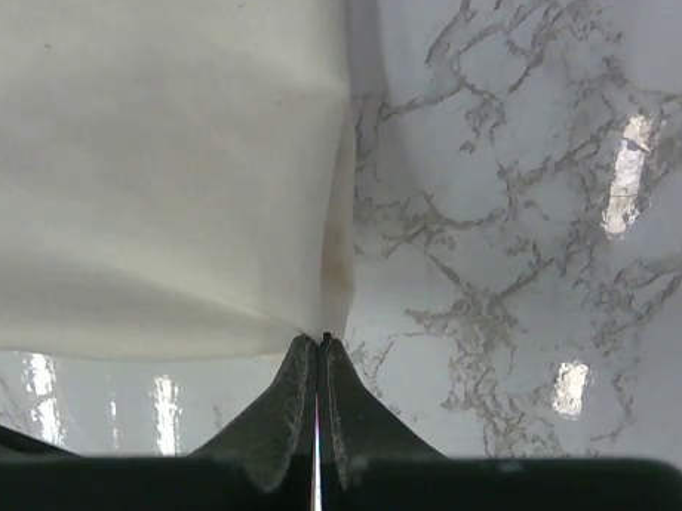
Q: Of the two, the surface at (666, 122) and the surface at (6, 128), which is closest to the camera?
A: the surface at (666, 122)
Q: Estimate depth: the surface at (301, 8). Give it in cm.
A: 16.5 cm
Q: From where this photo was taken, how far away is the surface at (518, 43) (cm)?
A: 15.4 cm
